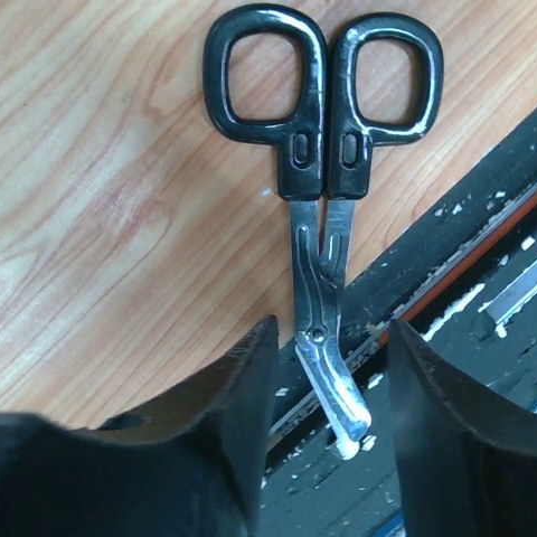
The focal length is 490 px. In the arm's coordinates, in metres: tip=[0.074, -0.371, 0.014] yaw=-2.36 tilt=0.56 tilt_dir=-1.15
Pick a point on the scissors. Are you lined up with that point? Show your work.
Scissors: pixel (319, 173)
Going straight down, the gripper lands at: (330, 326)
Offset right in the picture: about -0.004 m
Offset up in the picture: about 0.047 m
Picture right, in the arm's axes = (cos(yaw), sin(yaw)) = (cos(-2.36), sin(-2.36)) = (-0.710, -0.704)
Picture up, in the arm's axes = (-sin(yaw), cos(yaw)) = (0.704, -0.710)
Move = offset right * picture right + offset up * picture up = -0.004 * (-0.710, -0.704) + 0.047 * (0.704, -0.710) = (0.036, -0.031) m
Goal = tip + move = (0.074, -0.371) + (0.036, -0.031) = (0.110, -0.402) m
Distance to move = sqrt(0.036^2 + (-0.031)^2) = 0.048 m
Lined up (within 0.02 m)? 0.048 >= 0.02, so no
